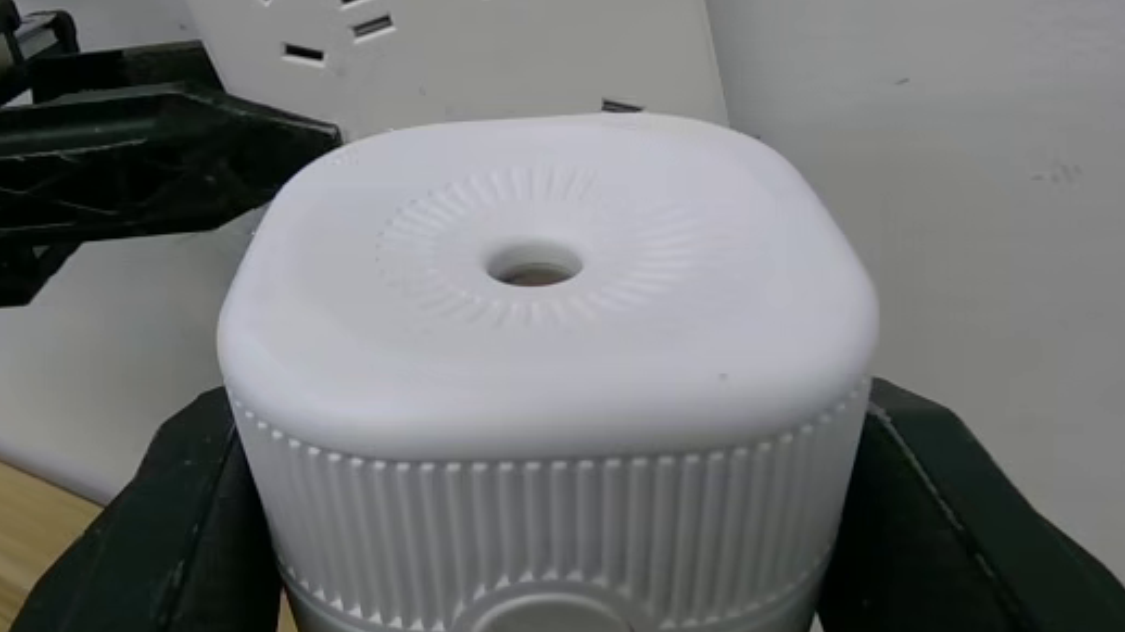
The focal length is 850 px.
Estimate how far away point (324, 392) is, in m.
0.063
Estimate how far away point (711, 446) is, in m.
0.061
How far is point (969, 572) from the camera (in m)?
0.062
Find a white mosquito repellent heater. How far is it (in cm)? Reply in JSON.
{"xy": [537, 415], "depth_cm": 6.0}
